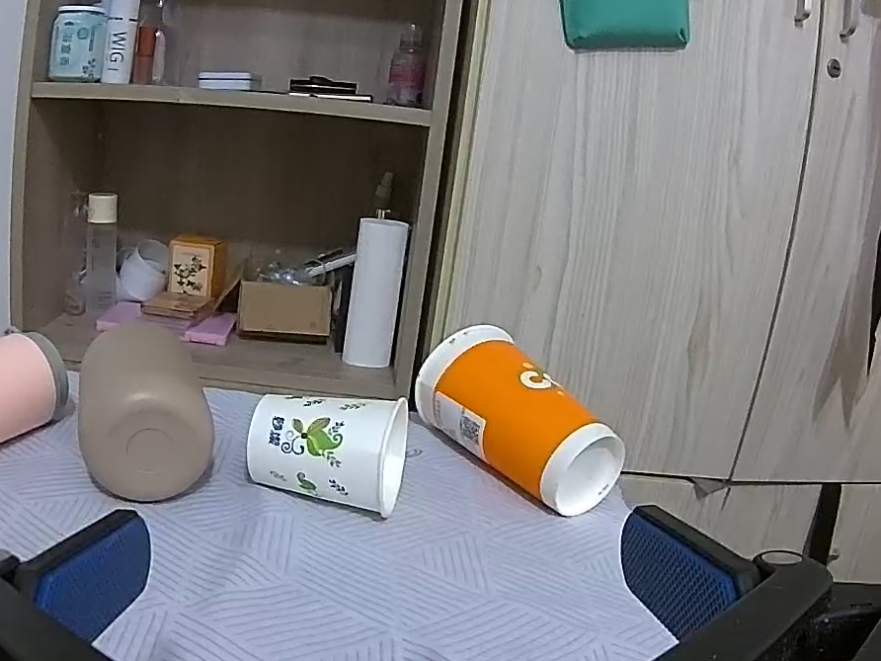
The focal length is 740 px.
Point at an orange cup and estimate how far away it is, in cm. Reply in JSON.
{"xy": [516, 421], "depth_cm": 44.7}
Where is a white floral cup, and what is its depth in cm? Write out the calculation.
Pixel: (328, 441)
Endpoints: (245, 443), (404, 461)
Apparent size = √((404 − 245)² + (461 − 443)²) = 160 px
Physical size ≈ 8.8 cm
Depth = focal length × physical size ÷ apparent size = 740 × 8.8 ÷ 160 = 40.7 cm
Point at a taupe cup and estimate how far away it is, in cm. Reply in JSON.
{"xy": [142, 426], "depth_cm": 36.4}
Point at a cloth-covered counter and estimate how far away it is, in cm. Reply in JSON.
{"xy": [293, 614], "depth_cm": 31.5}
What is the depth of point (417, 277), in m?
0.815
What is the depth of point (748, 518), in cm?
84.1
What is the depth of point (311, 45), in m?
0.981
